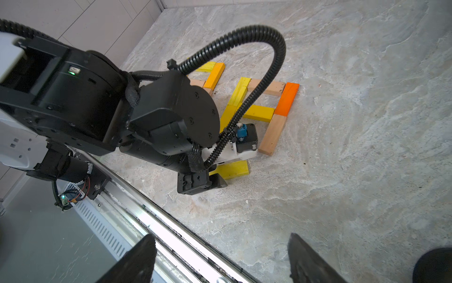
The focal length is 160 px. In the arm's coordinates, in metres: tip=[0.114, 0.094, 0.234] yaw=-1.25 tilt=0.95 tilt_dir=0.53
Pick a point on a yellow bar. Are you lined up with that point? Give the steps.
Yellow bar: at (236, 169)
Where the gripper would land if lowered straight down: (255, 236)
Offset right in the image ≈ -0.029 m
Offset up in the image ≈ 0.120 m
Image right, in the arm's axes = (cos(yaw), sin(yaw)) = (cos(-1.25), sin(-1.25)) = (0.315, -0.949)
Image up, in the arm's axes = (-sin(yaw), cos(yaw)) = (0.949, 0.315)
Move = offset right × image right + offset up × image up = -0.029 × (0.315, -0.949) + 0.120 × (0.949, 0.315) = (0.105, 0.065) m
New position = tip + move = (0.114, 0.094) + (0.105, 0.065) = (0.219, 0.159) m
Distance to move = √(0.105² + 0.065²) = 0.123 m
Lined up (within 0.02 m)? 0.123 ≥ 0.02, so no
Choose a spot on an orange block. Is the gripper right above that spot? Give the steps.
Orange block: at (291, 89)
Where the gripper would land if lowered straight down: (255, 236)
Offset right in the image ≈ 0.113 m
Offset up in the image ≈ 0.291 m
Image right, in the arm's axes = (cos(yaw), sin(yaw)) = (cos(-1.25), sin(-1.25)) = (0.315, -0.949)
Image up, in the arm's axes = (-sin(yaw), cos(yaw)) = (0.949, 0.315)
Move = offset right × image right + offset up × image up = 0.113 × (0.315, -0.949) + 0.291 × (0.949, 0.315) = (0.312, -0.016) m
New position = tip + move = (0.114, 0.094) + (0.312, -0.016) = (0.426, 0.078) m
Distance to move = √(0.312² + (-0.016)²) = 0.312 m
Lined up (within 0.02 m)? 0.312 ≥ 0.02, so no
